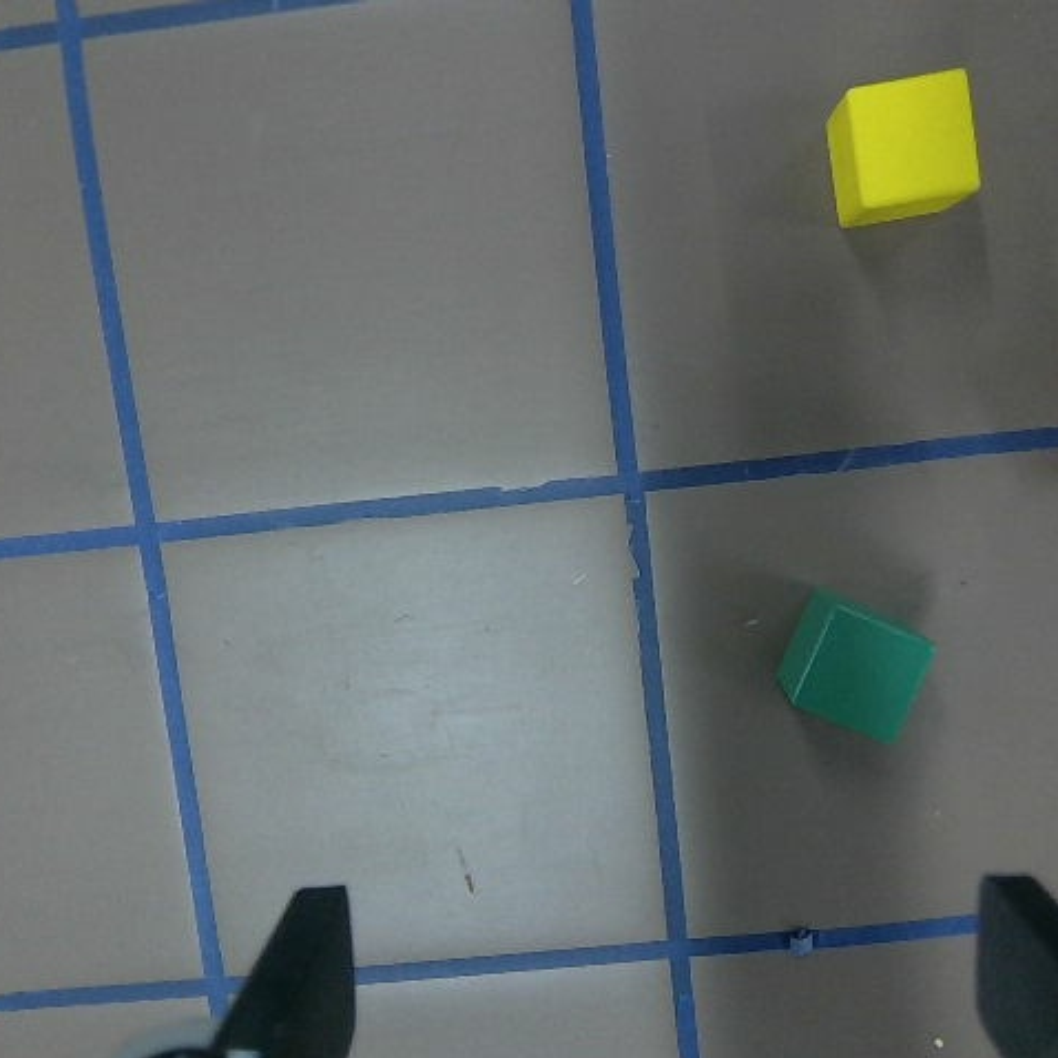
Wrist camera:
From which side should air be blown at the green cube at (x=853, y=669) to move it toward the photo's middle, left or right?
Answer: right
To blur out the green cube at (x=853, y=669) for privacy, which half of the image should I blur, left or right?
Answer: right
